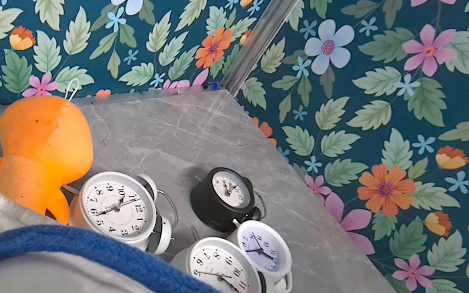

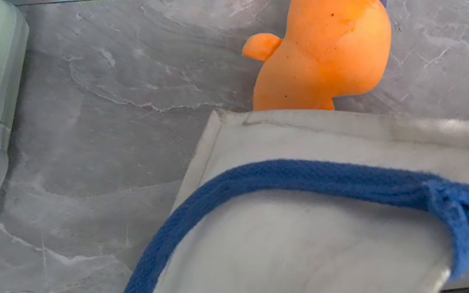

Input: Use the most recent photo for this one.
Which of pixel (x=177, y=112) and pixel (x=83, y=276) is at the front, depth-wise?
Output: Pixel (x=83, y=276)
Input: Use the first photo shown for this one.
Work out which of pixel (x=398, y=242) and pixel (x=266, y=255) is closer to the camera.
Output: Pixel (x=266, y=255)
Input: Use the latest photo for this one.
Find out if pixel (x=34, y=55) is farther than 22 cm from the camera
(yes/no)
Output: Yes
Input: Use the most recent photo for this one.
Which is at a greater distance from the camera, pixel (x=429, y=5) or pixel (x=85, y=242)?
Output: Pixel (x=429, y=5)
